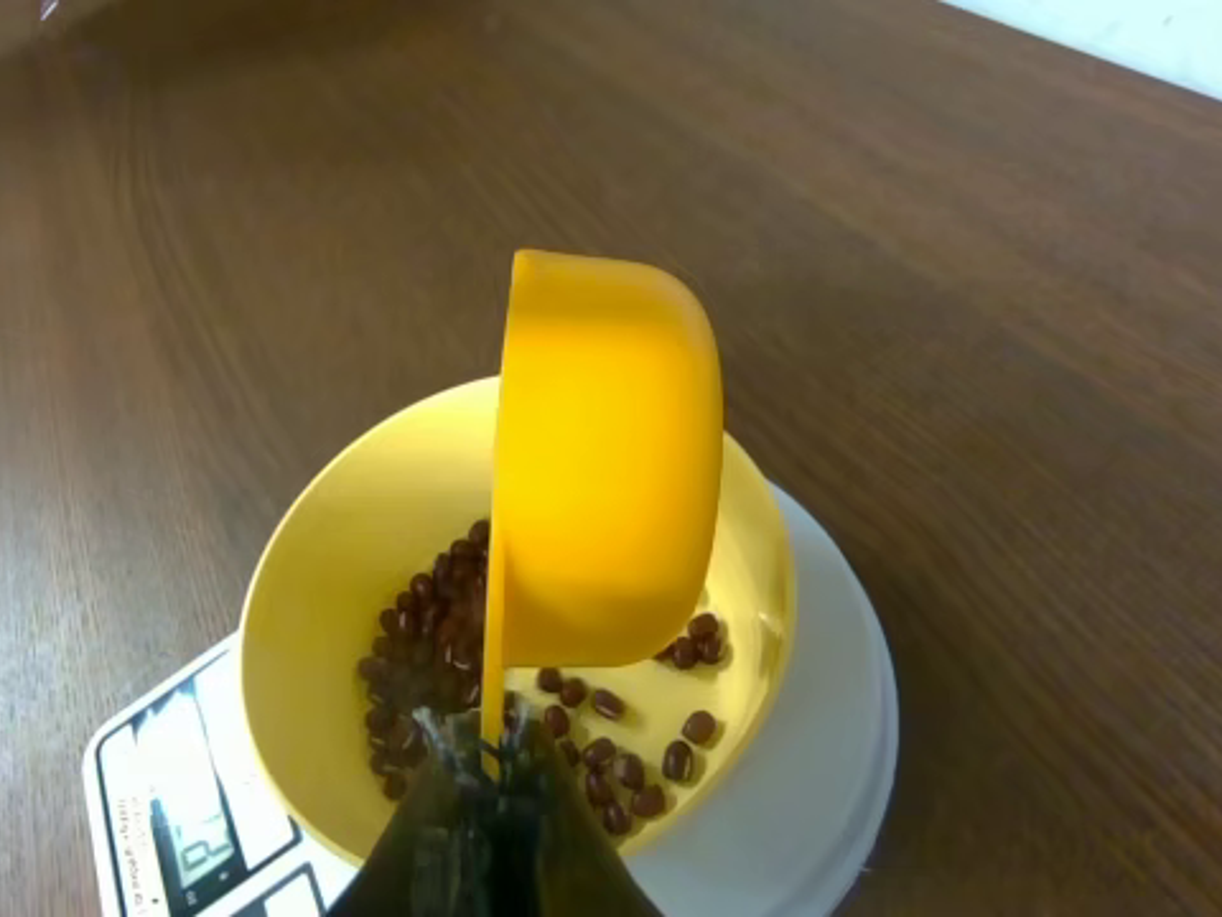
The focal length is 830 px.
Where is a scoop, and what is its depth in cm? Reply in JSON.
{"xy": [607, 472], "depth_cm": 10.1}
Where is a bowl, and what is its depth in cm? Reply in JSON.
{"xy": [398, 495], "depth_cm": 21.7}
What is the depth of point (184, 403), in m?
0.37
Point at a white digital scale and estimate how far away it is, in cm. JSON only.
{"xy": [204, 852], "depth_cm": 22.4}
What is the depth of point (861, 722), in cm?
18.4
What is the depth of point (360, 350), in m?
0.36
